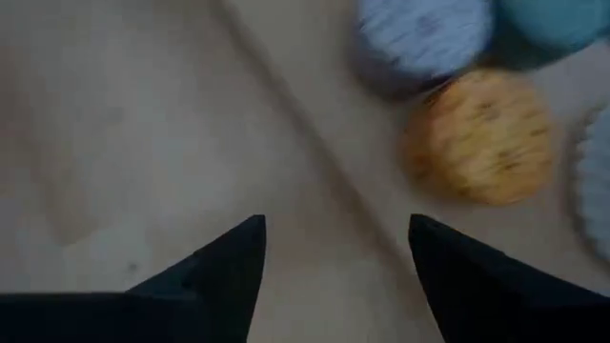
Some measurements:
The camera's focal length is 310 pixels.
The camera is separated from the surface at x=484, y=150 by 13.8 centimetres.
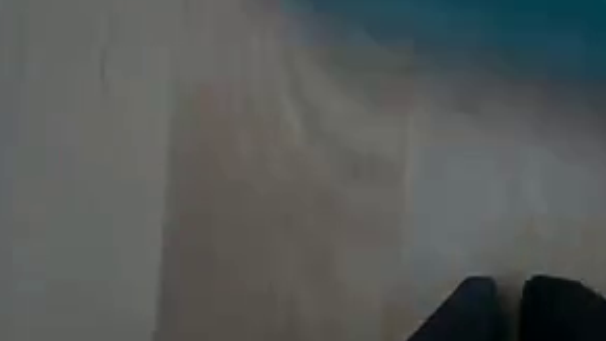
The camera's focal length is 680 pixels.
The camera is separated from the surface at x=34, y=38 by 12.9 centimetres.
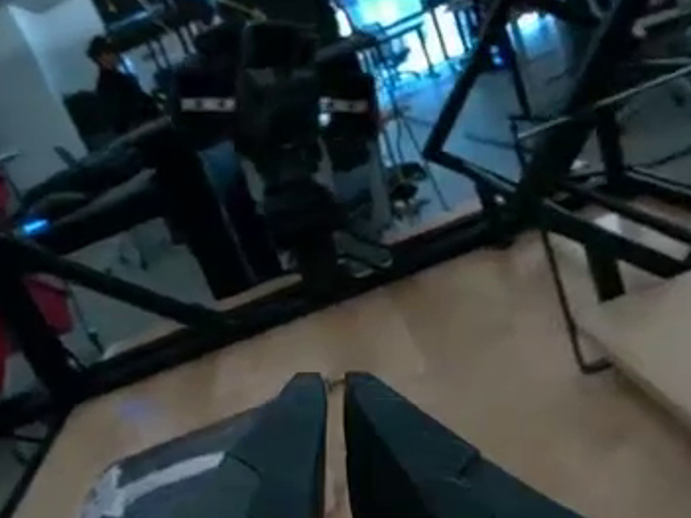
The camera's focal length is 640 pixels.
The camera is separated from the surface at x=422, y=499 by 6.4 centimetres.
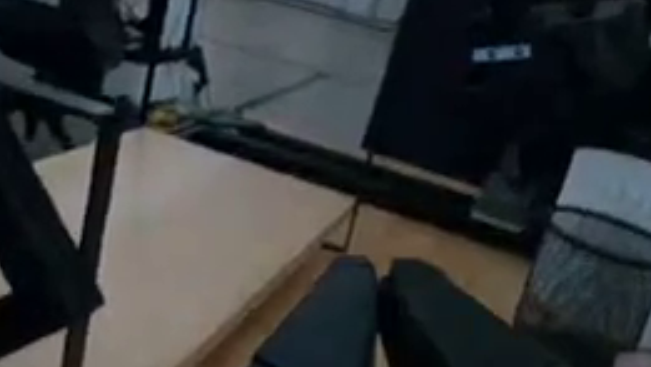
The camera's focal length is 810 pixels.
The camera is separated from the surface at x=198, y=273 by 48.1 centimetres.
